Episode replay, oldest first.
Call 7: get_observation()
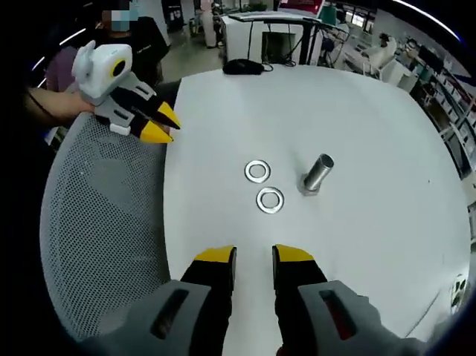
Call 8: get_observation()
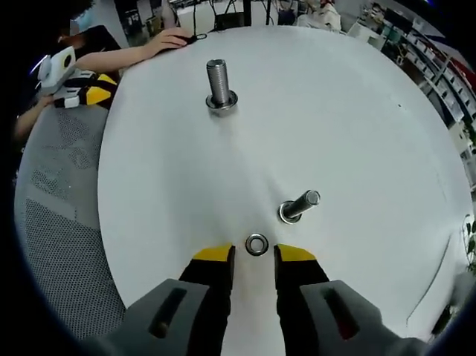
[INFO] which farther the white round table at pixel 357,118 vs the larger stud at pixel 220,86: white round table
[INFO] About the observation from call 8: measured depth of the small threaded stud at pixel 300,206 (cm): 9
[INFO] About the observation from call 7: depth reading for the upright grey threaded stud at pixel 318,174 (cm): 16
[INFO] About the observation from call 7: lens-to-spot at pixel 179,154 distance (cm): 24
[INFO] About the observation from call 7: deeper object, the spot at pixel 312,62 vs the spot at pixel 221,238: spot at pixel 312,62
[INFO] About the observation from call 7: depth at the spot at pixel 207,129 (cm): 27
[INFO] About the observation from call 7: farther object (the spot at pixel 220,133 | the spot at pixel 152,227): spot at pixel 220,133
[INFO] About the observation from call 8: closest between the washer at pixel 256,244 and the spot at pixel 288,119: washer at pixel 256,244
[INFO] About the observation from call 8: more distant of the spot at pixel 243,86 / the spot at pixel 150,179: spot at pixel 243,86
